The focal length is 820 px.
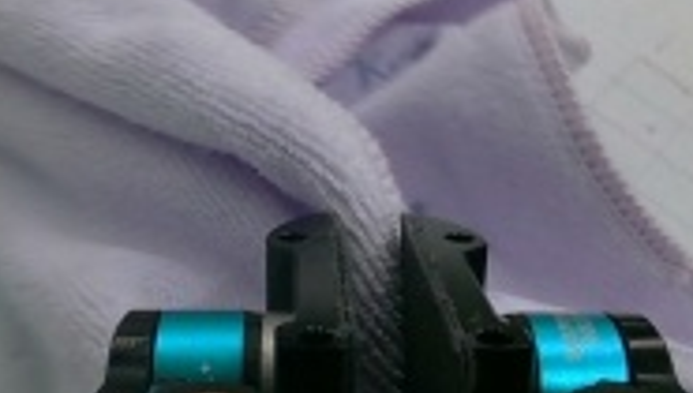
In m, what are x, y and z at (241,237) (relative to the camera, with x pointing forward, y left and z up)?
(0.129, 0.017, -0.007)

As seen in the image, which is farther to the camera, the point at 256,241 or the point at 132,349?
the point at 256,241

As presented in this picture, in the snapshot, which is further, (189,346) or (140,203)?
(140,203)

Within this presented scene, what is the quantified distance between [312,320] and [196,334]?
12 mm

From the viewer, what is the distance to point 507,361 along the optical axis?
78mm

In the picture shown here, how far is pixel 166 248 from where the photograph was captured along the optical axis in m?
0.136

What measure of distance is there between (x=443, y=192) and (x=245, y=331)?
95 millimetres

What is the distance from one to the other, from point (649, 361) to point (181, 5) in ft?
0.296

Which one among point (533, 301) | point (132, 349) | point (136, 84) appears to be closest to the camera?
point (132, 349)

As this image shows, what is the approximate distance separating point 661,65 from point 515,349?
8.86 inches

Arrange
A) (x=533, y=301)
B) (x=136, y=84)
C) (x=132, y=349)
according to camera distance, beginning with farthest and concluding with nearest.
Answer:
(x=533, y=301) > (x=136, y=84) > (x=132, y=349)

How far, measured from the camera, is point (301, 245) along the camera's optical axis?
96mm

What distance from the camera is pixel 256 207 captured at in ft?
0.415

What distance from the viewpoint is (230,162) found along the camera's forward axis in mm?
127

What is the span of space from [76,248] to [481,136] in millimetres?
81

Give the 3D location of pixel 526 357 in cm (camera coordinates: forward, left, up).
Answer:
(7.9, -1.7, -1.6)

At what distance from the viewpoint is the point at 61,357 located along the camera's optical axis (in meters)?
0.125

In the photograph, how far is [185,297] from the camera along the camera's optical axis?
128 mm

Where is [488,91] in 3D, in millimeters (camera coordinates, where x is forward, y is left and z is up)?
(163, -27, 20)

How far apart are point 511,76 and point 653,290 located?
0.170 feet

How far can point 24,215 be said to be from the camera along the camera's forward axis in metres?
0.146

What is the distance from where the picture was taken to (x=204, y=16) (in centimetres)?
13.3

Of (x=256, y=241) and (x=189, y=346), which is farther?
(x=256, y=241)
